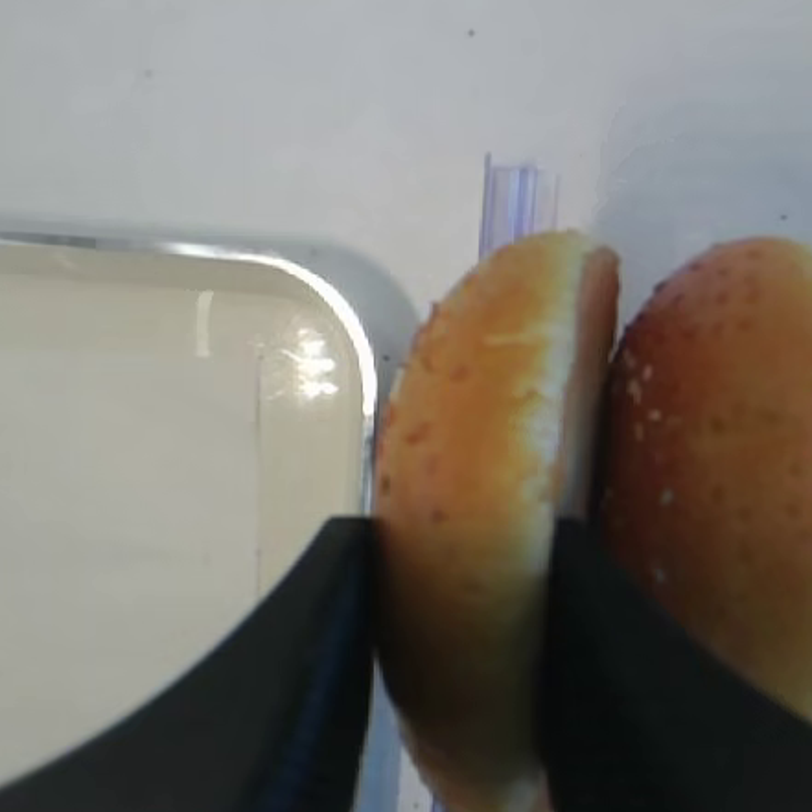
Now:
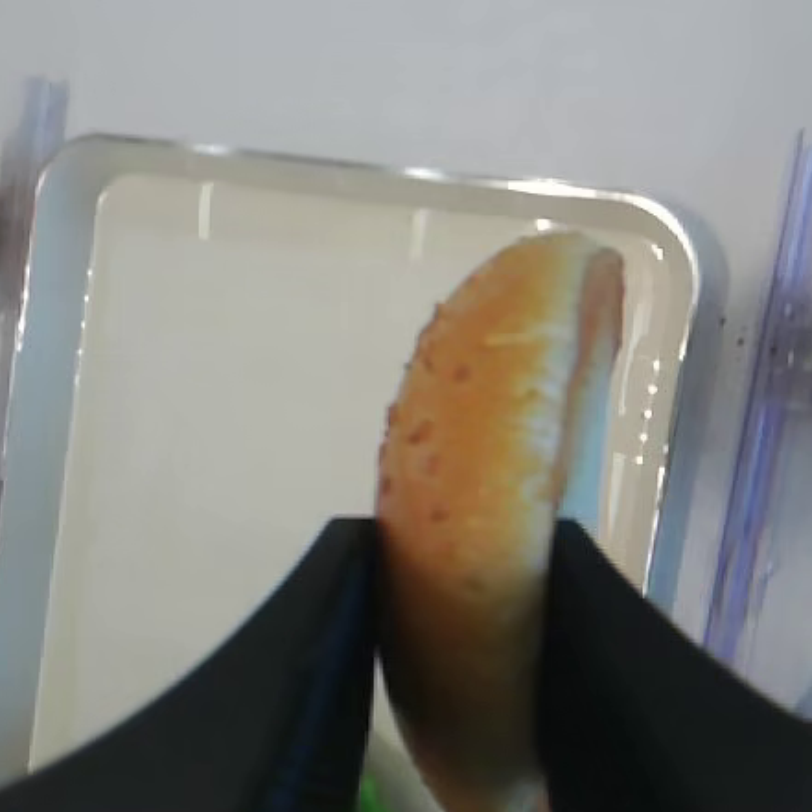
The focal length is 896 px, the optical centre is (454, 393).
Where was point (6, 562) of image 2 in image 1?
out of view
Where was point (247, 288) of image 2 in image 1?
out of view
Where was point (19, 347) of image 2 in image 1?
out of view
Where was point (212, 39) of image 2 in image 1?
out of view
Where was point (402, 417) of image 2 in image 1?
moved
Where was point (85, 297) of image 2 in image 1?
out of view
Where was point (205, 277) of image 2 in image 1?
out of view
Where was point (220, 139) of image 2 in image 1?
out of view
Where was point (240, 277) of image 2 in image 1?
out of view
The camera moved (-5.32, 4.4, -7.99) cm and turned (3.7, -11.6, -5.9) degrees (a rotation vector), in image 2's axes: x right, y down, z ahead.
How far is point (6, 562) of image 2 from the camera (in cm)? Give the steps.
Same point in image 1: out of view, so can't triangulate
Depth ≈ 36.2 cm
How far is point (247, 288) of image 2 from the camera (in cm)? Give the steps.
Same point in image 1: out of view, so can't triangulate
Depth ≈ 34.5 cm
